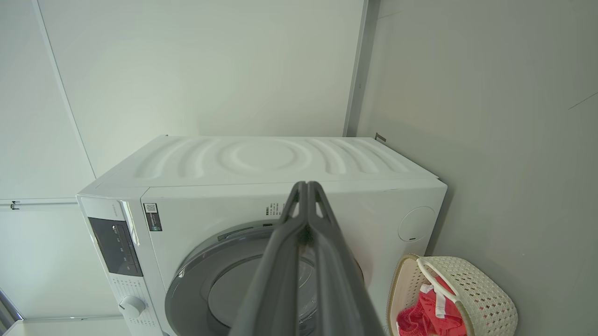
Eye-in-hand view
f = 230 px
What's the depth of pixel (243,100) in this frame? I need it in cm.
70.2 centimetres

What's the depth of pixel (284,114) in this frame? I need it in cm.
74.9 centimetres

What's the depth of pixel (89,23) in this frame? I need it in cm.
56.5 centimetres

